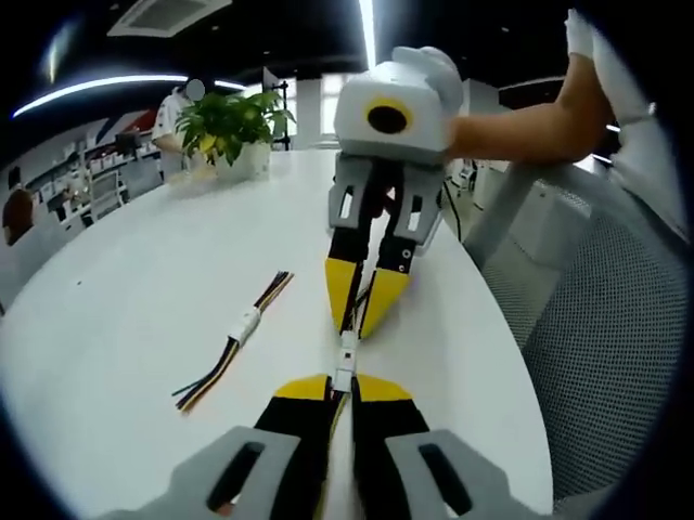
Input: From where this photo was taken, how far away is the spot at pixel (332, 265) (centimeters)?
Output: Somewhere near 15.2 centimetres.
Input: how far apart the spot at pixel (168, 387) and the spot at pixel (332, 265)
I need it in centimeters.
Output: Around 15.1 centimetres, point to point.
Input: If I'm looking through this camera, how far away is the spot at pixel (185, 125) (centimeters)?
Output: Its depth is about 47.3 centimetres.
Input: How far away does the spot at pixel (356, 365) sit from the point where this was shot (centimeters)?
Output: That's 14.2 centimetres.
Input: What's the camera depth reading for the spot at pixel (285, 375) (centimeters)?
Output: I'd say 13.5 centimetres.
